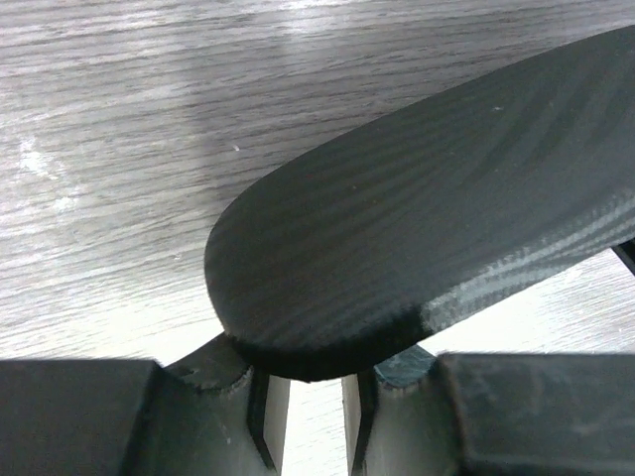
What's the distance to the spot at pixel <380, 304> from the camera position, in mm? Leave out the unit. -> 81
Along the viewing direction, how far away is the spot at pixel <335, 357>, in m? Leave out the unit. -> 0.081
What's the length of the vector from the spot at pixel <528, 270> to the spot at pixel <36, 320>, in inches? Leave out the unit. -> 5.8
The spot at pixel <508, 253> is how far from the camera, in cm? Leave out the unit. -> 8.1
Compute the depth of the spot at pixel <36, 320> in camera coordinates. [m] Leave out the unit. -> 0.140
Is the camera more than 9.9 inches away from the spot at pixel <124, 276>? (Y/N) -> N
